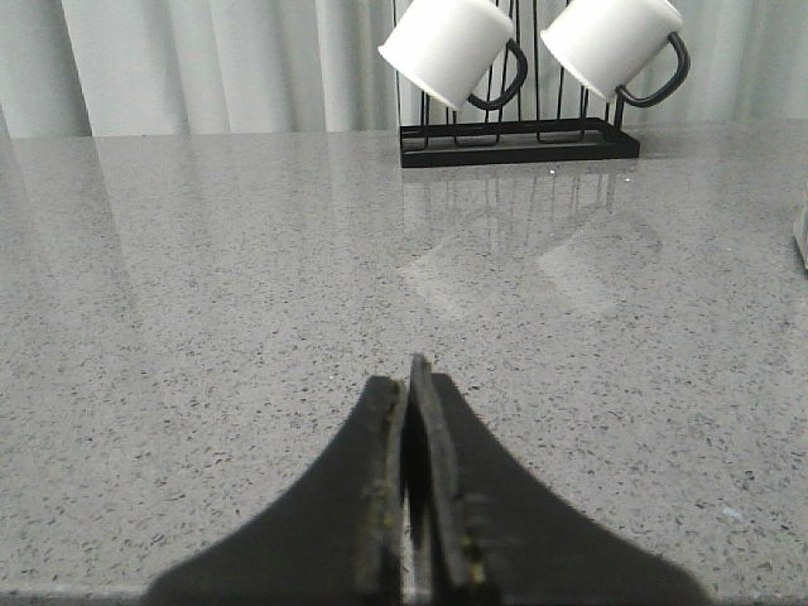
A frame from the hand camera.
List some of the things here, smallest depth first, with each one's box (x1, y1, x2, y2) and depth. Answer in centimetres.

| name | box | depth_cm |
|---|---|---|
| white mug | [379, 0, 528, 111] | 52.0 |
| white mug | [540, 0, 689, 107] | 52.6 |
| black metal rack | [396, 0, 640, 168] | 70.2 |

